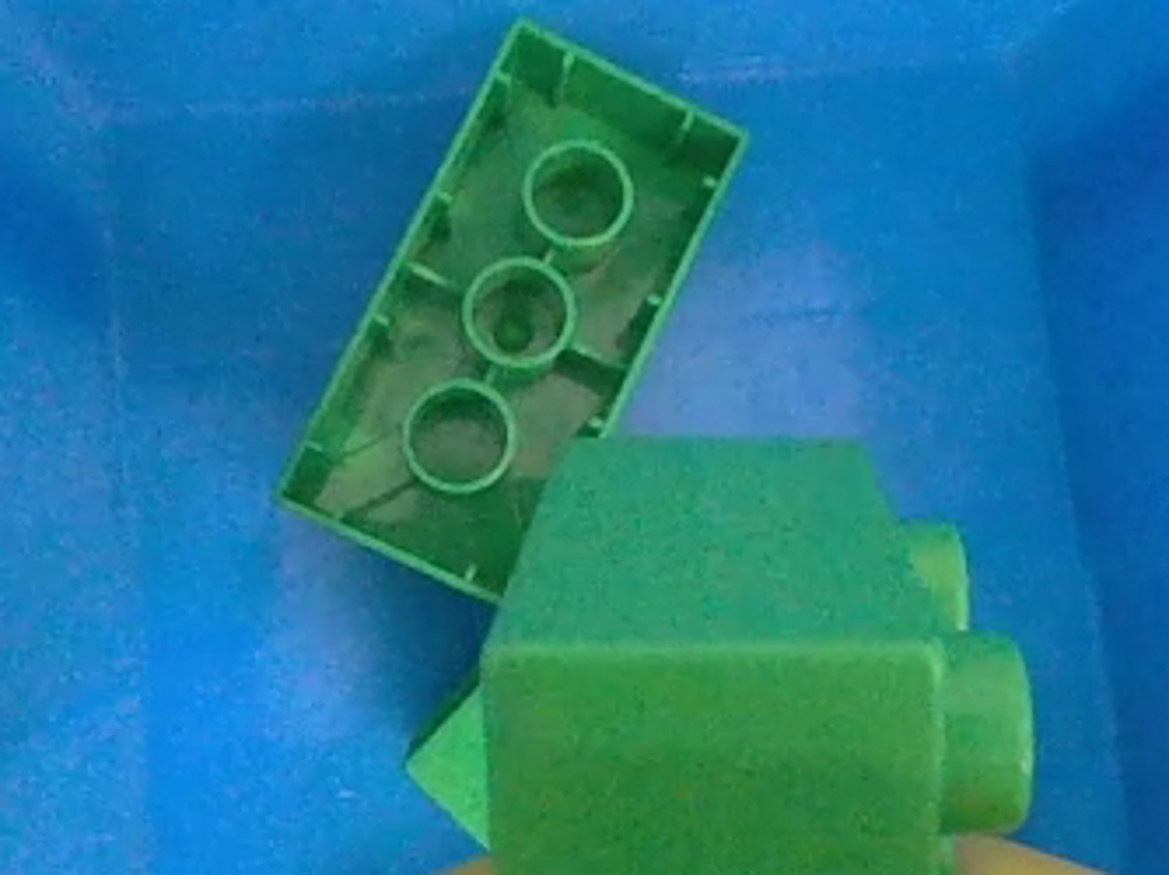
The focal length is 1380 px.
Looking at the picture, what's the actual width of the green brick at [512, 320]?
The green brick at [512, 320]: about 31mm.
Roughly how long would you say the green brick at [512, 320] is?
Approximately 64mm.
Compute the depth of the green brick at [512, 320] in camera coordinates.
The depth is 170mm.
